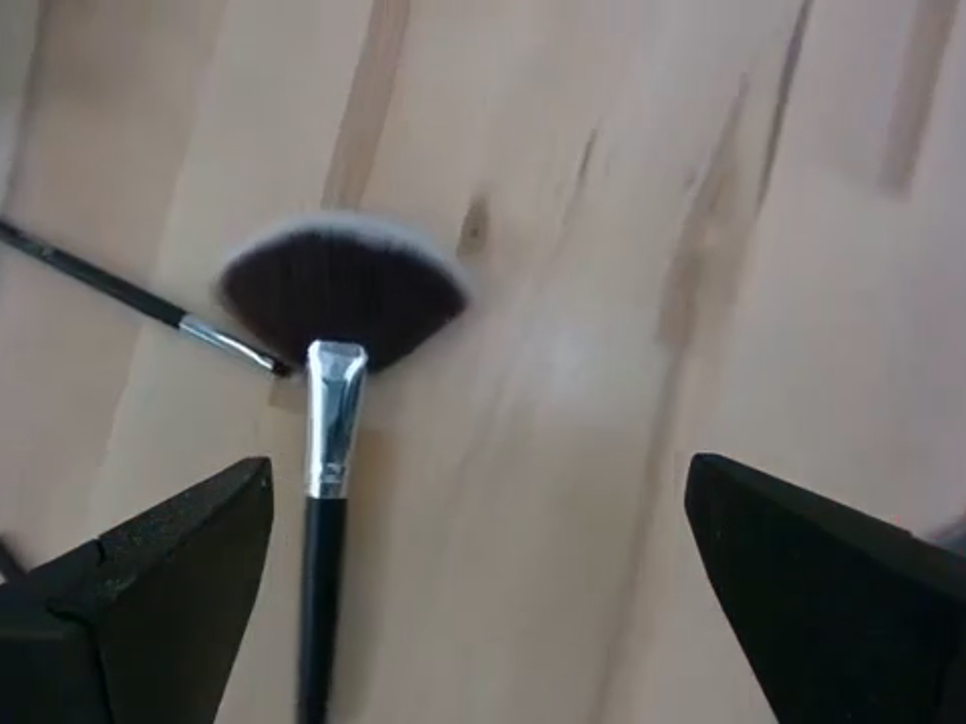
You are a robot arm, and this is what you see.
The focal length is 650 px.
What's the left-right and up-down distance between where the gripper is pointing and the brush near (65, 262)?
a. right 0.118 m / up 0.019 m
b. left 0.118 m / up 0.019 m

b. left 0.118 m / up 0.019 m

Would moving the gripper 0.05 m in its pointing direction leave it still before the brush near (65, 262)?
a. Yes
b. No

a. Yes

